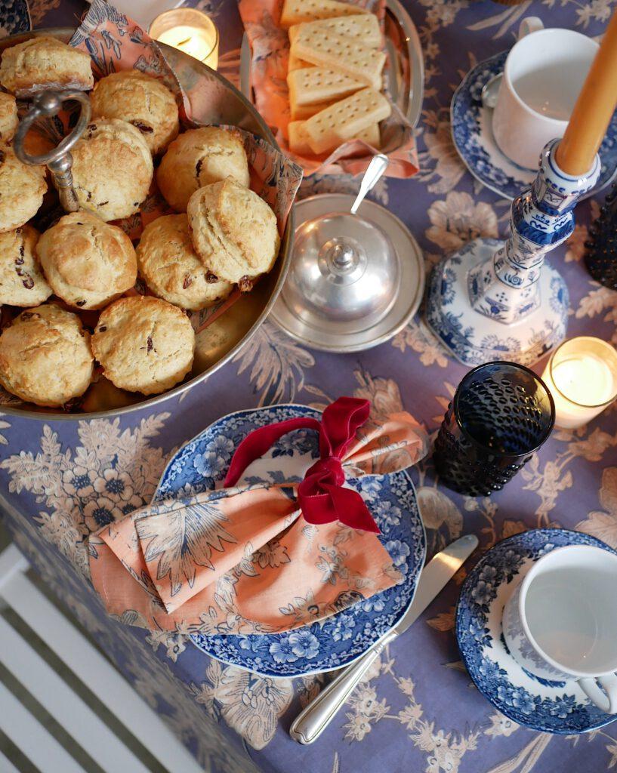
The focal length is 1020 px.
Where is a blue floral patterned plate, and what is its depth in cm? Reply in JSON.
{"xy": [353, 618], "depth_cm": 71.7}
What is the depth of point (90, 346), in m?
0.732
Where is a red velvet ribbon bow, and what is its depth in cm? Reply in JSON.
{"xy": [325, 470], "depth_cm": 71.2}
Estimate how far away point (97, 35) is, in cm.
76.4
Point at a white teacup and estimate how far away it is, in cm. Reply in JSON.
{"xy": [539, 90], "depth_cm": 84.3}
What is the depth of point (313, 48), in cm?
82.3
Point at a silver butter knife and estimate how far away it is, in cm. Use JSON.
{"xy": [357, 669], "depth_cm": 71.4}
